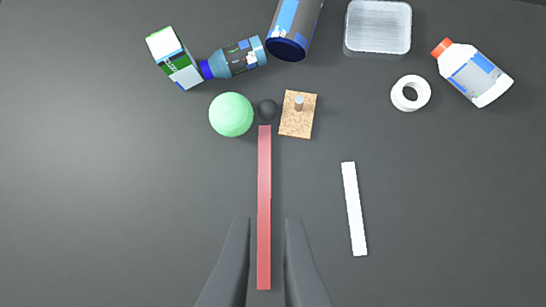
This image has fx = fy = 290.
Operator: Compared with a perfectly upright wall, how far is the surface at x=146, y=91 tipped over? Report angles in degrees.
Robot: about 90°
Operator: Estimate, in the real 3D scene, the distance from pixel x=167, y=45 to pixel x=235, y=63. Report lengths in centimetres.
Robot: about 10.1 centimeters
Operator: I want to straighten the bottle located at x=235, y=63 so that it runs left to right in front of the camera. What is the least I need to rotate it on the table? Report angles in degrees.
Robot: about 20°
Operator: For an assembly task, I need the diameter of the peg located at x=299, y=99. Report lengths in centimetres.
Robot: about 1.3 centimeters
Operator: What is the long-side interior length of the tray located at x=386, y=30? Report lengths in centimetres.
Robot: about 9.6 centimeters
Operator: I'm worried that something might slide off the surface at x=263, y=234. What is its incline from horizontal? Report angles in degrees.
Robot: about 0°
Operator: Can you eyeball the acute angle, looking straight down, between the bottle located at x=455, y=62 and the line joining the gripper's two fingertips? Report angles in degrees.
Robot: about 45°
